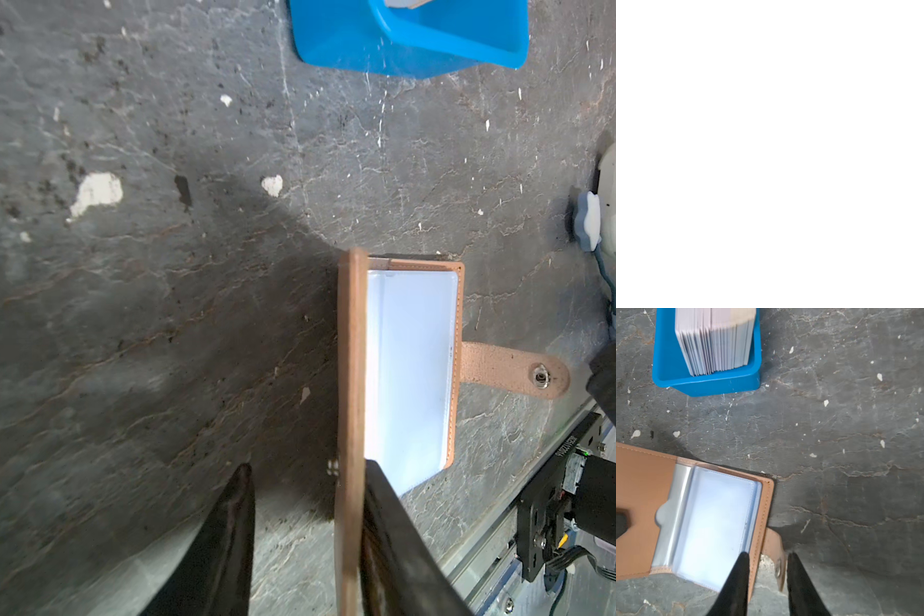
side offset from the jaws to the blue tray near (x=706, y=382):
left by 58 millimeters
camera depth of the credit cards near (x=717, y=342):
144 millimeters
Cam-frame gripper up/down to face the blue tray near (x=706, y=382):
up
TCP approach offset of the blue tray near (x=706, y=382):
102 millimeters
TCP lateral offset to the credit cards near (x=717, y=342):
left by 46 millimeters
